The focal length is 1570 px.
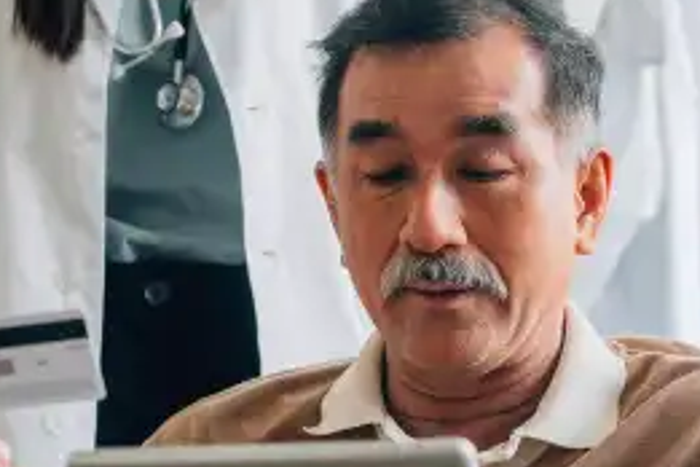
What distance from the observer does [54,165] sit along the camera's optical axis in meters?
1.46

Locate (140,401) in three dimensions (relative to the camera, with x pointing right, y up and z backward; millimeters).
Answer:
(-191, -153, -1426)

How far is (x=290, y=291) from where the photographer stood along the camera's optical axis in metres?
1.46

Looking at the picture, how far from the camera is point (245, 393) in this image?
1159 millimetres

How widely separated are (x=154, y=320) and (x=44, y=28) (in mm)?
288

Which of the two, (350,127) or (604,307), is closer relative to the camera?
(350,127)

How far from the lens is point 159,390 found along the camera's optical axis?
1428mm

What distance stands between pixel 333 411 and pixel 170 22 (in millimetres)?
524

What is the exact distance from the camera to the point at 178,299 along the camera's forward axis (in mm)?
1441

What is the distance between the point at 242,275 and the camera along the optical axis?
1447mm

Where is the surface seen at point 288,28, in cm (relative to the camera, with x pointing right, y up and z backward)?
(-6, 20, -154)

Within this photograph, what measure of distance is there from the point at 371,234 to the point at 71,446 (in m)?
0.54

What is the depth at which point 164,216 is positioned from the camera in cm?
149

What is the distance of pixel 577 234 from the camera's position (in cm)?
109

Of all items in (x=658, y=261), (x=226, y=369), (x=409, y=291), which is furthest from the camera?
(x=658, y=261)

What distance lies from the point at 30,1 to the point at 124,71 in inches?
4.2

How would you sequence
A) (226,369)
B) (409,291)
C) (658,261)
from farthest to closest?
(658,261) → (226,369) → (409,291)

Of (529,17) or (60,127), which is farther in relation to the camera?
(60,127)

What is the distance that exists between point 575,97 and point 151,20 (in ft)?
1.76

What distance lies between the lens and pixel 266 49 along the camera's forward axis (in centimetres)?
152

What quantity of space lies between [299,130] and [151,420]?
1.04ft

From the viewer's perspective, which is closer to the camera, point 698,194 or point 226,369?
point 226,369

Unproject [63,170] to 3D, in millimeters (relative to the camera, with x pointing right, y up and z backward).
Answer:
(-264, 58, -1454)
